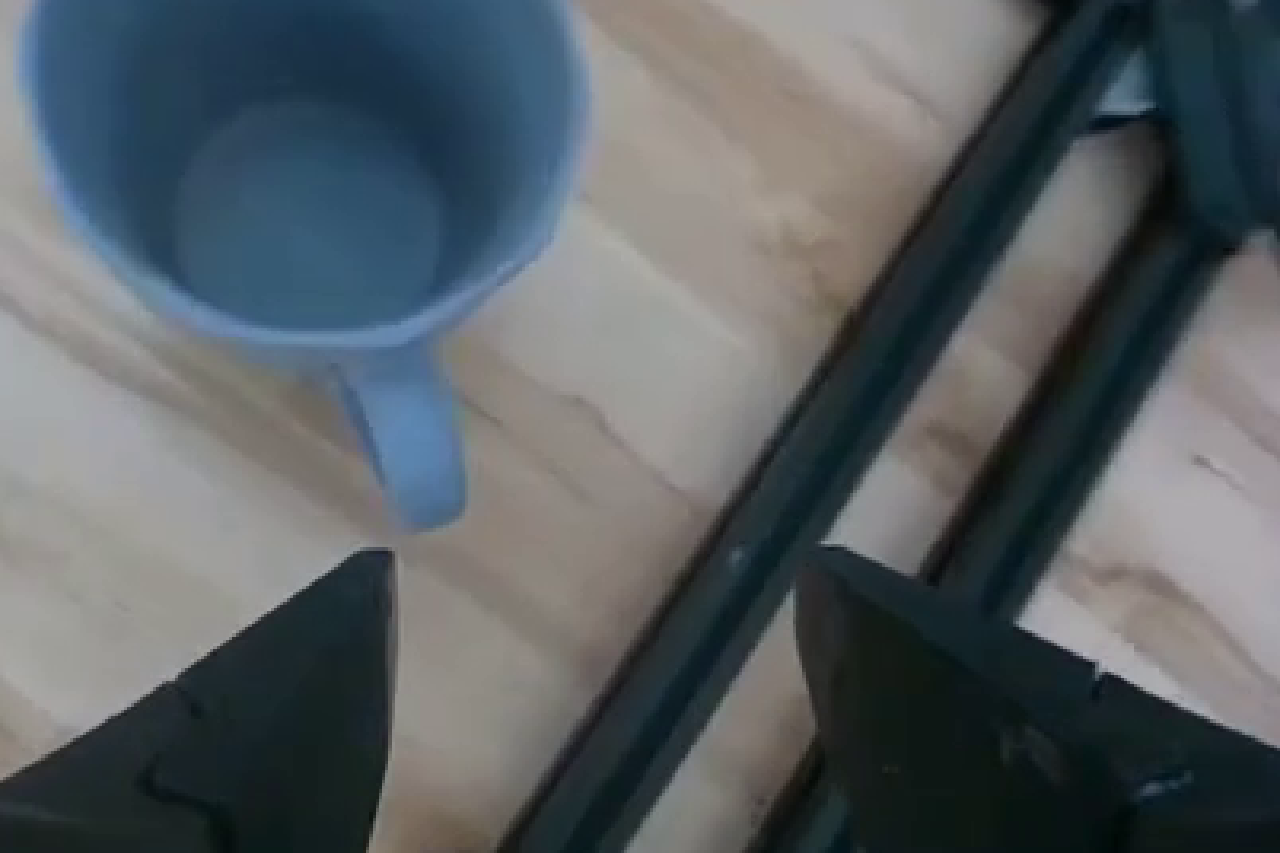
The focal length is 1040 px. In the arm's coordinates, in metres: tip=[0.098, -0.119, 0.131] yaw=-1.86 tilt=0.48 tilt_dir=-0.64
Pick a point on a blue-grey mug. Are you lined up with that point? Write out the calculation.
Blue-grey mug: pixel (304, 100)
Spot straight below the gripper: (435, 533)
Error right in the image ≈ -0.035 m
Error up in the image ≈ 0.106 m
Image right, in the arm's axes = (cos(yaw), sin(yaw)) = (cos(-1.86), sin(-1.86)) = (-0.285, -0.958)
Image up, in the arm's axes = (-sin(yaw), cos(yaw)) = (0.958, -0.285)
Move = error right · image right + error up · image up = -0.035 · (-0.285, -0.958) + 0.106 · (0.958, -0.285) = (0.112, 0.003) m
Goal = tip + move = (0.098, -0.119) + (0.112, 0.003) = (0.210, -0.116) m
Distance to move = √(0.112² + 0.003²) = 0.112 m
Lined up (within 0.02 m)? 0.112 ≥ 0.02, so no
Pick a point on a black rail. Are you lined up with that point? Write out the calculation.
Black rail: pixel (839, 418)
Spot straight below the gripper: (435, 533)
Error right in the image ≈ 0.100 m
Error up in the image ≈ 0.030 m
Image right, in the arm's axes = (cos(yaw), sin(yaw)) = (cos(-1.86), sin(-1.86)) = (-0.285, -0.958)
Image up, in the arm's axes = (-sin(yaw), cos(yaw)) = (0.958, -0.285)
Move = error right · image right + error up · image up = 0.100 · (-0.285, -0.958) + 0.030 · (0.958, -0.285) = (0.000, -0.104) m
Goal = tip + move = (0.098, -0.119) + (0.000, -0.104) = (0.098, -0.223) m
Distance to move = √(0.000² + (-0.104)²) = 0.104 m
Lined up (within 0.02 m)? 0.104 ≥ 0.02, so no
